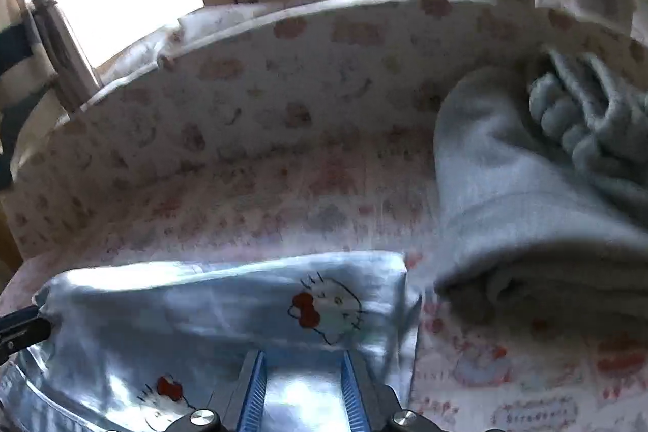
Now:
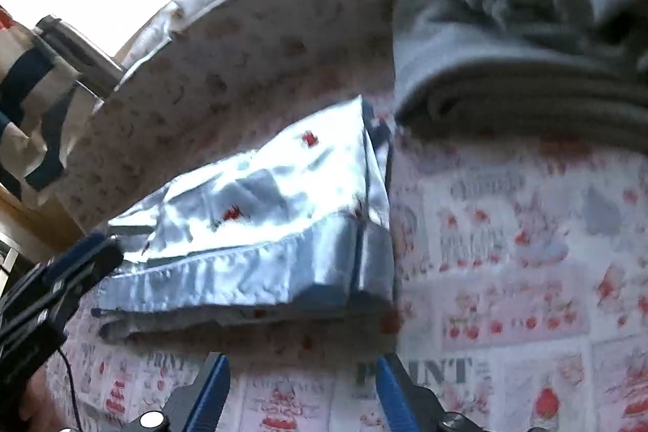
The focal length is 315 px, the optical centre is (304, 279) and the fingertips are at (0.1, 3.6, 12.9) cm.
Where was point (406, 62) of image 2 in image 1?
[467, 201]
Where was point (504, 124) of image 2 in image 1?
[565, 319]
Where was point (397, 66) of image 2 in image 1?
[448, 198]
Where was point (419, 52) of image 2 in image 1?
[487, 192]
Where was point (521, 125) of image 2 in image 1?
[582, 324]
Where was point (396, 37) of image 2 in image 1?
[441, 147]
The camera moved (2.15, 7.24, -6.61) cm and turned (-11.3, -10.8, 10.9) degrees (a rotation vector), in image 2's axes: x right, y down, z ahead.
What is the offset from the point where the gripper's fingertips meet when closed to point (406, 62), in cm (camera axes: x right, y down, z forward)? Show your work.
In image 1: (467, 201)
Lens distortion: noticeable, but triangulation still works here
Without the rotation = (467, 201) rotated by (11.3, 10.8, -10.9) degrees = (542, 71)
Shift in x = 542 − 406 = 136 px
Pixels from centre = 542 − 304 = 238 px
Depth = (focal length × move right − pixels from centre × move ahead) / shift = (315 × 2.15 − 238 × (-6.61)) / 136 = (677.25 − (-1573.18)) / 136 = 2250.43 / 136 = 16.5 cm
Right of the camera ≈ 6.8 cm
Down from the camera ≈ -14.5 cm
From the fingertips = (right, down, depth) − fingertips = (6.8, -14.5, 16.5) − (0.1, 3.6, 12.9) = (6.7, -18.1, 3.6) cm
Would the fingertips close on that exact spot? no
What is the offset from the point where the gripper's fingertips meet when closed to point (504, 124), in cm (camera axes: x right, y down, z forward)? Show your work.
In image 1: (565, 319)
Lens distortion: too large to triangulate
Depth by eye ≈ 15.4 cm
Right of the camera ≈ 12.9 cm
Down from the camera ≈ -10.0 cm
From the fingertips = (right, down, depth) − fingertips = (12.9, -10.0, 15.4) − (0.1, 3.6, 12.9) = (12.8, -13.6, 2.5) cm
Would the fingertips close on that exact spot? no
